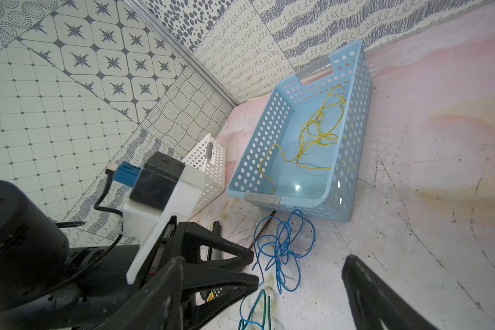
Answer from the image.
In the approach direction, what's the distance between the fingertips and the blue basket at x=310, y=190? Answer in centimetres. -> 20.4 cm
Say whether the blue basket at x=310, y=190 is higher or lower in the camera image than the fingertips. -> higher
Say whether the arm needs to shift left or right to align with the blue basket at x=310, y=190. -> right
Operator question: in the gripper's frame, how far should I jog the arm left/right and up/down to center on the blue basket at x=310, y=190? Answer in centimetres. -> right by 8.4 cm, then down by 9.8 cm
